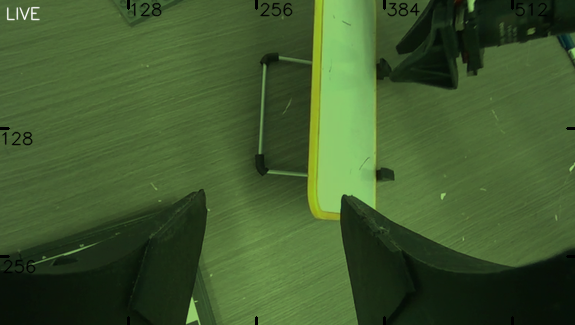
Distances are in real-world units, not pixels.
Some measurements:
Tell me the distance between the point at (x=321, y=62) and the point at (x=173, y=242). about 18.7 cm
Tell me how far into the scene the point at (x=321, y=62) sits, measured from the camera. about 24.8 cm
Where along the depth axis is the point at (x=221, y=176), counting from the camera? about 38.9 cm
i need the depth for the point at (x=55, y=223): about 34.3 cm
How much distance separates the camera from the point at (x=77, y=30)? about 37.7 cm
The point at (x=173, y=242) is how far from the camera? about 10.2 cm
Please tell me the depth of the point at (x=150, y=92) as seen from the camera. about 38.5 cm
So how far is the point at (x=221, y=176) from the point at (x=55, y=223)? about 18.3 cm
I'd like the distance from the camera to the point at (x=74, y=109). about 36.4 cm
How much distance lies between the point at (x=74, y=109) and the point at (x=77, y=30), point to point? about 9.7 cm
